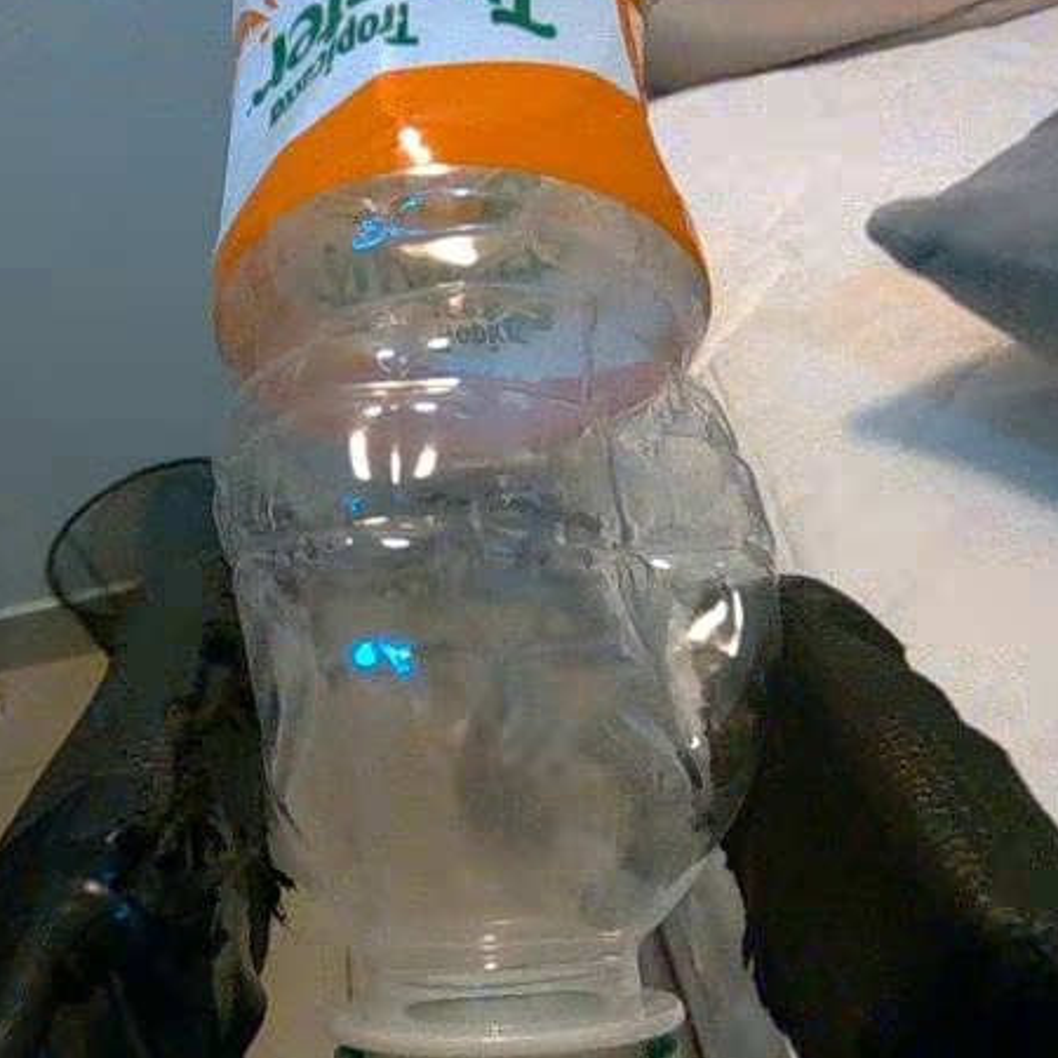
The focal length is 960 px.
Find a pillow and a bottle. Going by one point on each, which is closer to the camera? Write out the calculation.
Pillow: at (1056, 243), depth: about 32.5 cm
Bottle: at (499, 544), depth: about 7.3 cm
Comparison: 7.3 < 32.5
Closer: bottle
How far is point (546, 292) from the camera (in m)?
0.077
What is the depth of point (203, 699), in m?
0.073
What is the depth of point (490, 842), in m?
0.075
